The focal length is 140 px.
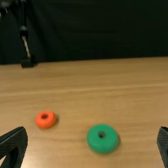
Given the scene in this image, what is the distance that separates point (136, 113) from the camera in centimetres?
32.0

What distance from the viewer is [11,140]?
8.0 centimetres

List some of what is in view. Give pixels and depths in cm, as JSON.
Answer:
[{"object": "dark curtain", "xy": [122, 31], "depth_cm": 65.0}]

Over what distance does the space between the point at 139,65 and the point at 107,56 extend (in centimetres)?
21.0

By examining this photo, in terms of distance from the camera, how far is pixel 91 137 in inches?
9.75

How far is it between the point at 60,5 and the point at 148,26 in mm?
421

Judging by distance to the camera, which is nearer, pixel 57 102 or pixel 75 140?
pixel 75 140

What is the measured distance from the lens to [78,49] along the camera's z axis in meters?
0.707

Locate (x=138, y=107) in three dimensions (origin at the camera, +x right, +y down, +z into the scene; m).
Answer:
(0.138, 0.059, 0.337)

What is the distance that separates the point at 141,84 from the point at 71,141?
11.32 inches

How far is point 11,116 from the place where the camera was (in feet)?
1.110

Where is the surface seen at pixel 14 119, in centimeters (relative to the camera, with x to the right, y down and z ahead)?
(-16.4, 8.4, 32.9)

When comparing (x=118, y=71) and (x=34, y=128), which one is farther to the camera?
(x=118, y=71)

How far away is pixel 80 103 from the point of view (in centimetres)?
36.4

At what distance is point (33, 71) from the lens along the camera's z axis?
0.555 m

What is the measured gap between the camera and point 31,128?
0.302 m

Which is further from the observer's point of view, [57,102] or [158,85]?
[158,85]

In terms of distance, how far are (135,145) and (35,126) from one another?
21.4 cm
